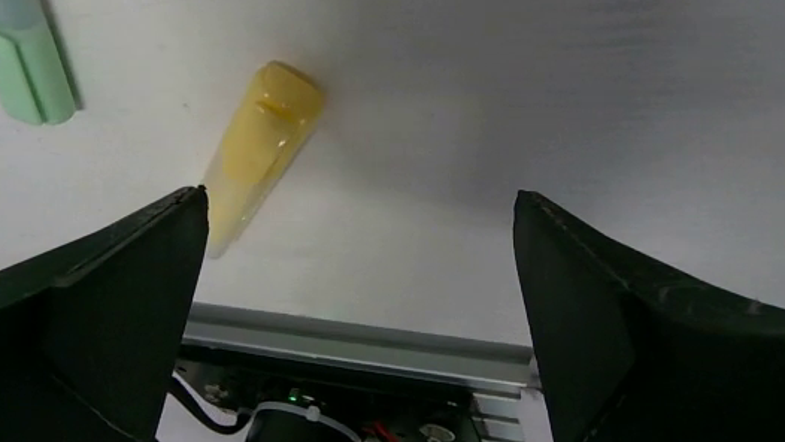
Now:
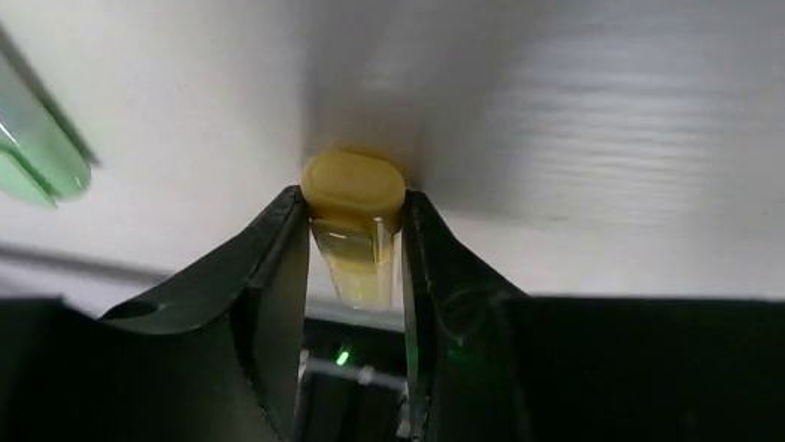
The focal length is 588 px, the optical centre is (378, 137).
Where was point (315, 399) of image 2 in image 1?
[264, 436]
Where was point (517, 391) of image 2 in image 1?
on the gripper
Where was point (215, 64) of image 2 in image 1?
out of view
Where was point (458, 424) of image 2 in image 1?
on the gripper
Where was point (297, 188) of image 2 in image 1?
on the gripper
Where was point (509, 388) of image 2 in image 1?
on the gripper
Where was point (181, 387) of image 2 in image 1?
on the gripper
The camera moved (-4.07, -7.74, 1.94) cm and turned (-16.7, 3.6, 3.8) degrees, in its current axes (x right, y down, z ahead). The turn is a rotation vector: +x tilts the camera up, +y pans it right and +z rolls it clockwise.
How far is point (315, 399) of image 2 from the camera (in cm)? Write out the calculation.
Same point in image 1: (264, 436)
Lens distortion: small
Without the rotation = (264, 436) rotated by (16.7, -3.6, -3.8) degrees = (251, 253)
Shift in y = 253 − 399 = -146 px
Pixels from centre = 253 − 137 = 116 px
Depth = (focal length × move down − pixels from centre × move ahead) ÷ shift = (588 × (-7.74) − 116 × 1.94) ÷ (-146) = (-4551.12 − 225.04) ÷ (-146) = -4776.16 ÷ (-146) = 32.7 cm
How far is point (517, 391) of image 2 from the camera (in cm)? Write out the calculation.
Same point in image 1: it moves with the camera, so can't triangulate
Depth ≈ 3.6 cm
